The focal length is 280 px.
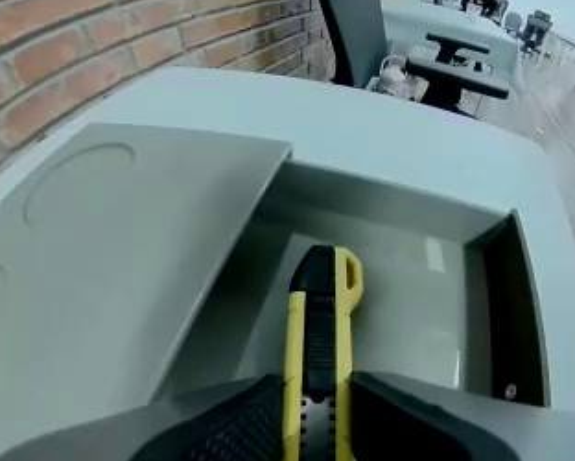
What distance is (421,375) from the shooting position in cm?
12.9

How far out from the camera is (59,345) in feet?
0.287

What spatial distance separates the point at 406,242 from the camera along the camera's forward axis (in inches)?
7.31

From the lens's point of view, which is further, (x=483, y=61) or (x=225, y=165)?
(x=483, y=61)

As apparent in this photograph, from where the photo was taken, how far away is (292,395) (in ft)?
0.329

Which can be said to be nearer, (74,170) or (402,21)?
(74,170)

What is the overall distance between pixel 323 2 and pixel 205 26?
297mm

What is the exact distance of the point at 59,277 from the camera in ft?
0.352

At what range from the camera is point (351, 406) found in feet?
0.315

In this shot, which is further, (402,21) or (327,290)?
(402,21)

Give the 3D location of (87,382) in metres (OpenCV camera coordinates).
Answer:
(-0.071, 0.052, 0.080)

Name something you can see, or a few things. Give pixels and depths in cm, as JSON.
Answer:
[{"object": "knife", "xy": [319, 419], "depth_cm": 9.7}]

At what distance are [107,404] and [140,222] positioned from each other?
0.266 feet

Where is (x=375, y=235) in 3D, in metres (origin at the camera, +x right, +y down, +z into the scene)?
(0.062, 0.003, 0.191)

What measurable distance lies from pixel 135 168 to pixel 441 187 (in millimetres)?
220

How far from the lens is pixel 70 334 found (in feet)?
0.298

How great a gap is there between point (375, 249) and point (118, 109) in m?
0.374

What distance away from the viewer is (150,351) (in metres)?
0.088
